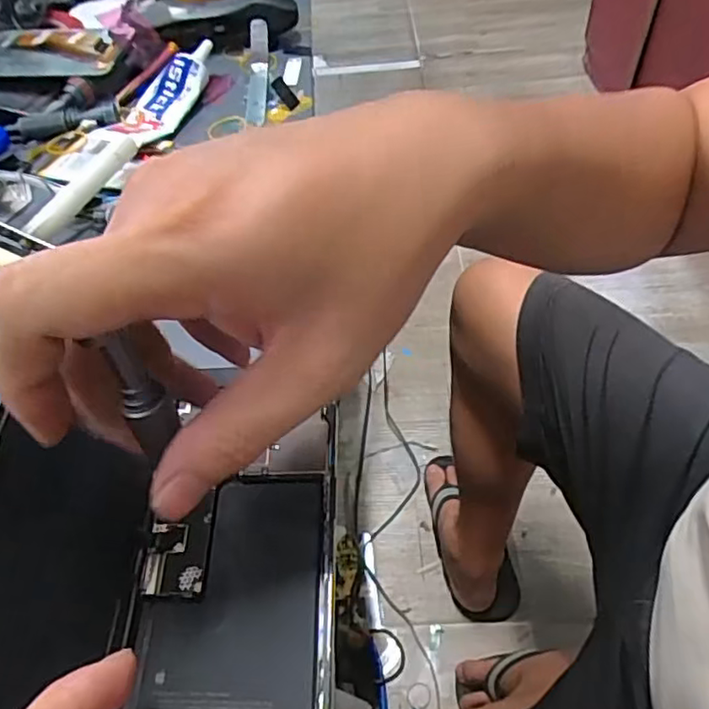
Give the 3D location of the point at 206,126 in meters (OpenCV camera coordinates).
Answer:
(-0.114, -0.175, 0.475)

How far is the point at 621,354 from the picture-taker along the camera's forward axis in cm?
58.9

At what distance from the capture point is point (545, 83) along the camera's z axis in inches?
74.75

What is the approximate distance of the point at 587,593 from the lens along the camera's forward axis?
3.050 ft

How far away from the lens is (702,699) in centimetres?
31.8

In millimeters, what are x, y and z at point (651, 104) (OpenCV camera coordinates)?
(152, -128, 325)

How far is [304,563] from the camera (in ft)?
0.755

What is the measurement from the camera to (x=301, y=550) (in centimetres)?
23.4

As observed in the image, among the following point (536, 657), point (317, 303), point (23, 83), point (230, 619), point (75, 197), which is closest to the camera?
point (317, 303)

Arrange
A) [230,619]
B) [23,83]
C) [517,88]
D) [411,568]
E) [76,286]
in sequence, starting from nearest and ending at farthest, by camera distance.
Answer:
[76,286], [230,619], [23,83], [411,568], [517,88]

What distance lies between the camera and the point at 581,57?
1955mm

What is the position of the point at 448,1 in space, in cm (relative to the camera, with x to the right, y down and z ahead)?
(34.7, -131.7, 235.1)

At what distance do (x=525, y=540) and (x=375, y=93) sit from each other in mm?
1614

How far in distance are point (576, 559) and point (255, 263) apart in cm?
95.7

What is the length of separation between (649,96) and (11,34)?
514mm

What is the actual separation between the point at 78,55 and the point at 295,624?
501 millimetres

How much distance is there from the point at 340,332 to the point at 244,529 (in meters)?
0.106

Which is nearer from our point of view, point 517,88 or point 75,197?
point 75,197

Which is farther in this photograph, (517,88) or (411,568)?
(517,88)

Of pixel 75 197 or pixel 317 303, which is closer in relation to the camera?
pixel 317 303

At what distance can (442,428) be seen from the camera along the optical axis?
1118 mm

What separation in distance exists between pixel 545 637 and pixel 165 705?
2.714 feet

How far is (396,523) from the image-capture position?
40.32 inches
